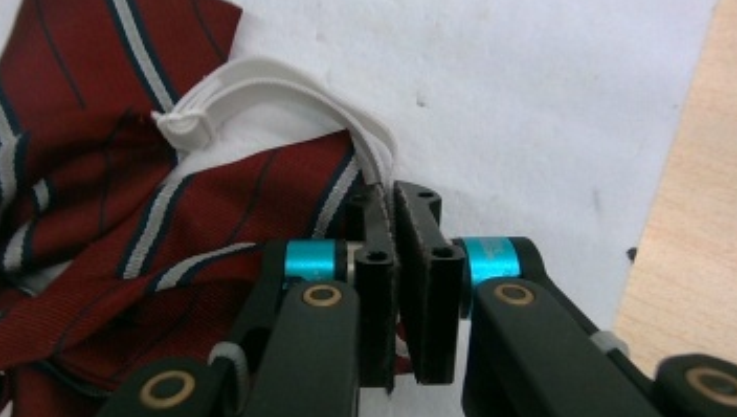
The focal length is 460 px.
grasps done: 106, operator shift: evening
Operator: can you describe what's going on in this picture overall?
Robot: a black gripper with bright blue parts is pinching a curved white strap. next to it is a crumpled dark red fabric with navy and grey stripes, lying on a white sheet. a bit of light wood surface shows on the right.
Operator: Does the gap between the lens and the spot at column 55, row 40 exceed 5 centimeters? (Y/N)
Robot: Y
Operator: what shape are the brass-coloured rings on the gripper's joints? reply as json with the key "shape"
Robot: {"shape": "circular"}
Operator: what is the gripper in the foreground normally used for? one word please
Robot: grasping
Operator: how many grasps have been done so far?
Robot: 106 grasps have been done so far.
